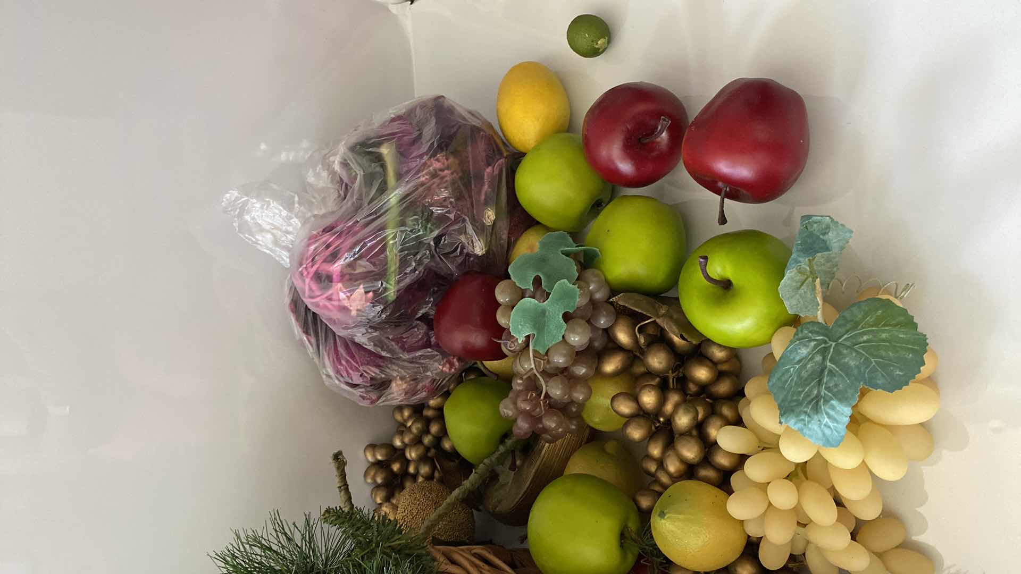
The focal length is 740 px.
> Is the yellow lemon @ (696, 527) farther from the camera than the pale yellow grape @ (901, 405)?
Yes.
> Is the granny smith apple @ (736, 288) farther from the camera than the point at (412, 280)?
No.
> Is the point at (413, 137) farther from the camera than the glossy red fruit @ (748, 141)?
Yes.
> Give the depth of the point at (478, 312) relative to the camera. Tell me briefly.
It's about 56.7cm away.
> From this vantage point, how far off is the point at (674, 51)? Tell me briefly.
55.2cm from the camera.
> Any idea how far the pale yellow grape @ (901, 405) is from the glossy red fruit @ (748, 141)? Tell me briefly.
The distance is about 17.2cm.
